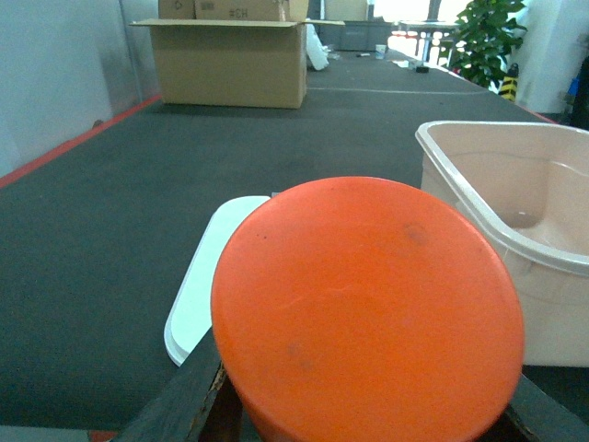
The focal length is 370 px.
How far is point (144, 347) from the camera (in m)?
0.368
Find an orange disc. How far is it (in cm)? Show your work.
Pixel: (368, 308)
Endpoints: (212, 309), (521, 309)
Size in the image = 521 - 212 = 309 px
Physical size ≈ 5.3 cm
Distance from the camera = focal length × physical size / size in the image = 370 × 5.3 / 309 = 6.3 cm
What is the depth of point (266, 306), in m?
0.061
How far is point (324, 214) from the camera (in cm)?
6.6
